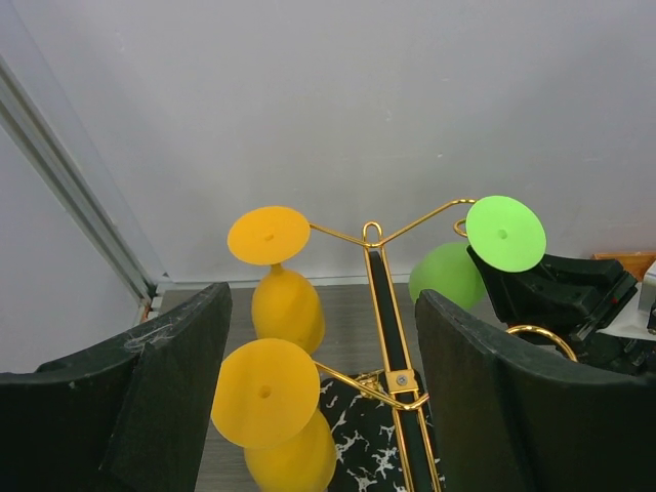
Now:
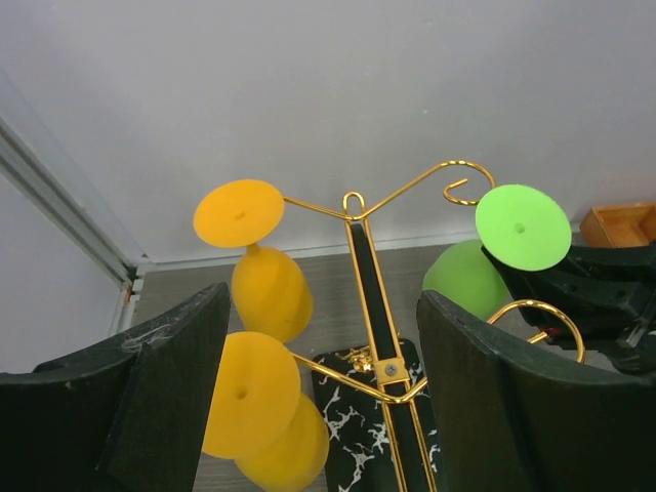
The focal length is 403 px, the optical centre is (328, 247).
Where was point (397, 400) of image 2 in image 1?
[406, 407]
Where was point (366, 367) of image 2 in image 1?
[372, 393]
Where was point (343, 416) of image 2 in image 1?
[348, 440]
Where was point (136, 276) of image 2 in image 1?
[156, 293]
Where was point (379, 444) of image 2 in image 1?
[382, 469]
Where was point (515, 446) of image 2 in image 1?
on the gripper
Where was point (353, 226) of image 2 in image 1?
[371, 252]
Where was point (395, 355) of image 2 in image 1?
[406, 367]
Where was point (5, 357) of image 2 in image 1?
[33, 358]
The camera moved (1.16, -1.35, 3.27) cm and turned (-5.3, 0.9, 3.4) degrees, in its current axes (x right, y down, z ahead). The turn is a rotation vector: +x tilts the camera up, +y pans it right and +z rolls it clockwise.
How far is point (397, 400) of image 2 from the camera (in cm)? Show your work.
Same point in image 1: (406, 407)
Lens distortion: small
Without the rotation = (406, 407) rotated by (5.3, -0.9, -3.4) degrees = (405, 360)
Shift in y = 360 - 400 = -40 px
Pixels from centre = 360 - 247 = 113 px
Depth = (focal length × move down - pixels from centre × move ahead) / shift = (403 × (-1.35) - 113 × 3.27) / (-40) = (-544.05 - 369.51) / (-40) = -913.56 / (-40) = 22.8 cm
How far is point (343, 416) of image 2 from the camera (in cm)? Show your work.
Same point in image 1: (348, 440)
Lens distortion: small
Without the rotation = (348, 440) rotated by (5.3, -0.9, -3.4) degrees = (351, 395)
Shift in y = 395 - 416 = -21 px
Pixels from centre = 395 - 247 = 148 px
Depth = (focal length × move down - pixels from centre × move ahead) / shift = (403 × (-1.35) - 148 × 3.27) / (-21) = (-544.05 - 483.96) / (-21) = -1028.01 / (-21) = 49.0 cm
